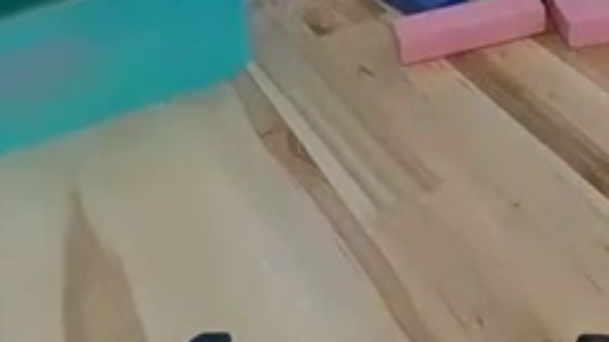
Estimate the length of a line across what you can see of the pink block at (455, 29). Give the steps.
Actual span ≈ 7.3 cm
Edges: (399, 42), (542, 10)
Apparent span = √((542 − 399)² + (42 − 10)²) = 147 px
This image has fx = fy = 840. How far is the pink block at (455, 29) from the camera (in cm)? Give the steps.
Distance from the camera = focal length × actual span / apparent span = 840 × 7.3 / 147 = 41.7 cm
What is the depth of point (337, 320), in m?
0.300
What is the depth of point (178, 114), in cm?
42.5
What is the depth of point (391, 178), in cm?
35.7
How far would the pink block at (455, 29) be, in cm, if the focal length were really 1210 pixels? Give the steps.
Distance from the camera = focal length × actual span / apparent span = 1210 × 7.3 / 147 = 60.1 cm
